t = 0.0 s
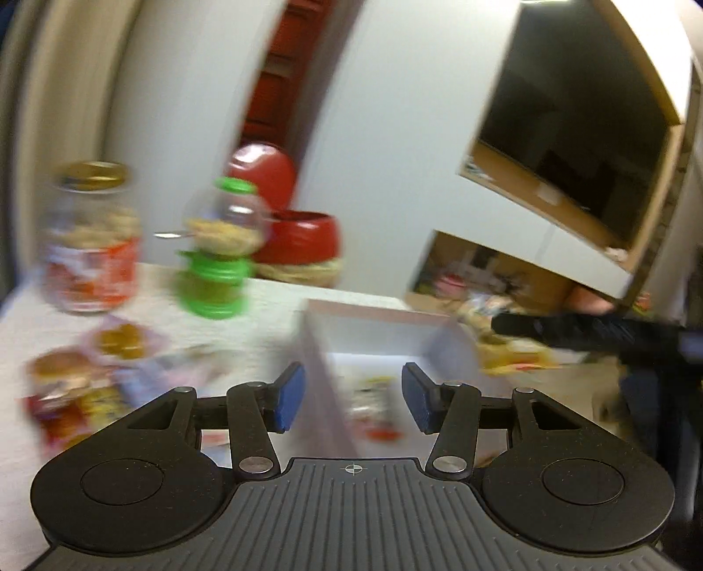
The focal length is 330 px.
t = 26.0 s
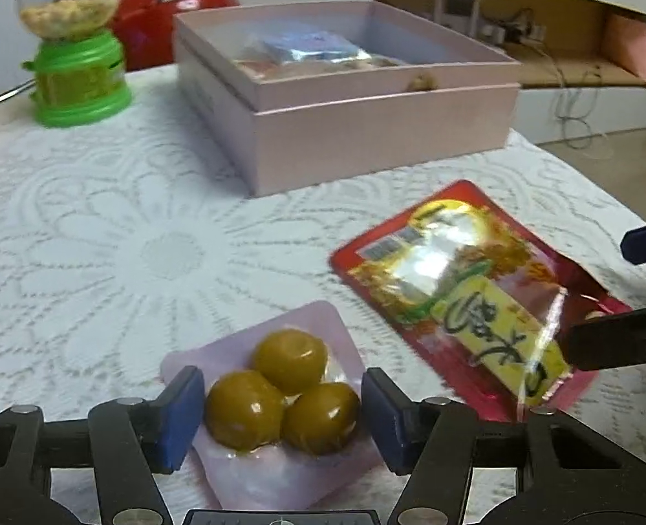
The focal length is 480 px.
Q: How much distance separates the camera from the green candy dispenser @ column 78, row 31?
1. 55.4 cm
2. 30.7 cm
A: 2
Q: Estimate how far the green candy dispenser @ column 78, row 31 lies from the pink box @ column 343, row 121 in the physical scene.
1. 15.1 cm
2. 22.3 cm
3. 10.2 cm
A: 2
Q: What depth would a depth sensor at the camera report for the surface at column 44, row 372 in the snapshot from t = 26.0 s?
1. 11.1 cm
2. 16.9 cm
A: 2
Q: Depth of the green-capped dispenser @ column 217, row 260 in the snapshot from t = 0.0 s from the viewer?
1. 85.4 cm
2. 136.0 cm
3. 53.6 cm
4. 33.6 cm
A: 4
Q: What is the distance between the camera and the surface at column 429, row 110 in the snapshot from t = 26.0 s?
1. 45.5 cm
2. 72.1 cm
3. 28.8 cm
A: 3
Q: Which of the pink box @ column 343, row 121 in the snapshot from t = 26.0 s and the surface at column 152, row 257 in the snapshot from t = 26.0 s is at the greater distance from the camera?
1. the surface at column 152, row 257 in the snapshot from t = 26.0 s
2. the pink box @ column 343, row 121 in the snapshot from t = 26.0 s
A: 2
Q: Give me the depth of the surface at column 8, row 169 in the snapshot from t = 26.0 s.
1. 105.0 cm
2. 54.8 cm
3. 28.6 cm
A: 3
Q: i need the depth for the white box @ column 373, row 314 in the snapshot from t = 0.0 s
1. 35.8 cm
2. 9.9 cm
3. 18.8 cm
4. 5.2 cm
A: 1
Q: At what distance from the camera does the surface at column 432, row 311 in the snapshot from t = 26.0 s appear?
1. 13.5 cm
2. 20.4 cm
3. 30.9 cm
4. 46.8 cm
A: 2
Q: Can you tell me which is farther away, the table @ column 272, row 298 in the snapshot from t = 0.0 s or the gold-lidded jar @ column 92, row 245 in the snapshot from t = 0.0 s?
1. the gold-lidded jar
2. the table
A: 2
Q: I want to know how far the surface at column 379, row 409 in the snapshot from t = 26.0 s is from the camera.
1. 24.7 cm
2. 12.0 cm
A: 2
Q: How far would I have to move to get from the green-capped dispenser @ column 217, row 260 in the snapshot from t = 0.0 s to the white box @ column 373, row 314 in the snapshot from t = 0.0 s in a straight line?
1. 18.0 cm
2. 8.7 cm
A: 1
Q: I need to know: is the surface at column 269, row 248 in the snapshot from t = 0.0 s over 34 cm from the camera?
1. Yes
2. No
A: 1
